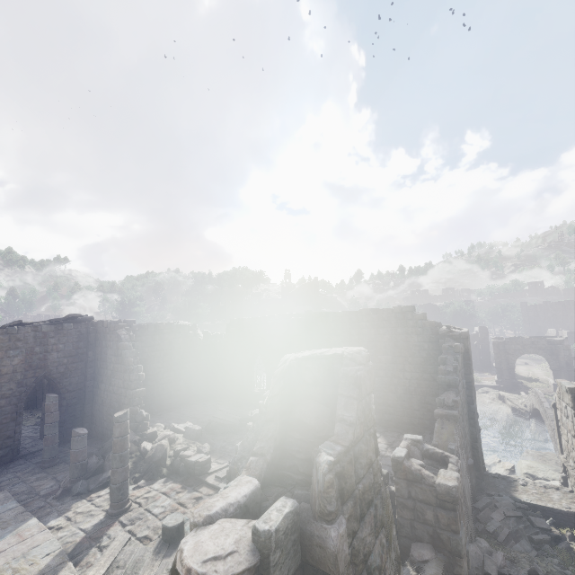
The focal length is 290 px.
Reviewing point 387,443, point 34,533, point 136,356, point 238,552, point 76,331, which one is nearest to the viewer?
point 238,552

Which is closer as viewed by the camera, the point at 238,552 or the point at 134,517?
the point at 238,552

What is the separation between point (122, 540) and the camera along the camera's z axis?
26.0ft

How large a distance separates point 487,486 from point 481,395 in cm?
2636

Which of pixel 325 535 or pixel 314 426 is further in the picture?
pixel 314 426

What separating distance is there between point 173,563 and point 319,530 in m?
1.10

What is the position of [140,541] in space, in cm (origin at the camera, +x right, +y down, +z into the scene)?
(-442, 764, 866)

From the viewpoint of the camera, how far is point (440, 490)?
659 centimetres

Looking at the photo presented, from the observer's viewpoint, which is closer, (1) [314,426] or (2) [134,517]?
(1) [314,426]

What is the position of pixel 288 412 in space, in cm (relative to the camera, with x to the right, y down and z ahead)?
(2, 162, 372)

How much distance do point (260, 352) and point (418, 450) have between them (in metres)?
15.9

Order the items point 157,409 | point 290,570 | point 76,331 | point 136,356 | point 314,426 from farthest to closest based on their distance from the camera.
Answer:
point 157,409
point 76,331
point 136,356
point 314,426
point 290,570

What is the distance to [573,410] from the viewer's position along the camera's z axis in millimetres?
11633

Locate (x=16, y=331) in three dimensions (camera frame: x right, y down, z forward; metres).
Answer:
(-14.77, 2.42, 15.67)

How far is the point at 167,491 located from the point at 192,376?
1367cm

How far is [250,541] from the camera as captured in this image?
2135mm

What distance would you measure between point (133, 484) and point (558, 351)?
148ft

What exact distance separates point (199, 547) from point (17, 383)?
19739 millimetres

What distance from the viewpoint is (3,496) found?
35.9 feet

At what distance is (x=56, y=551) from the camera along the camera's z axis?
26.2ft

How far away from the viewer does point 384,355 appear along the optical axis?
1725 centimetres

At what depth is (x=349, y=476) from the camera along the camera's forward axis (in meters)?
2.67

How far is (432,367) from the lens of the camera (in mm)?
15766
